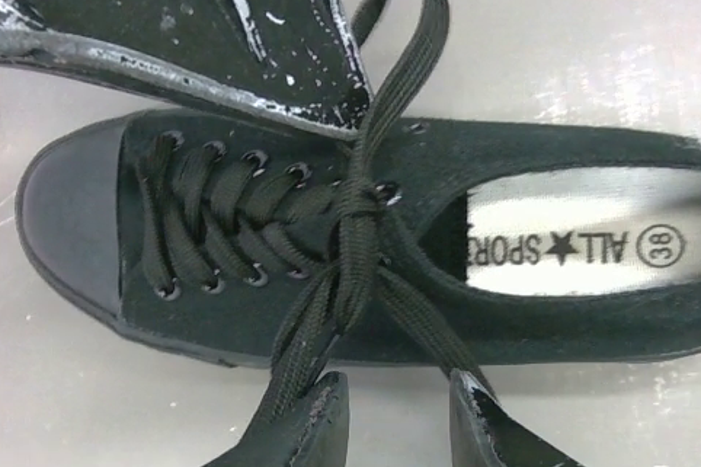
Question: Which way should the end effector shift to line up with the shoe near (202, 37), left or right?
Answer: Left

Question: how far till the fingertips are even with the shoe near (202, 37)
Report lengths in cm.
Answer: About 3 cm

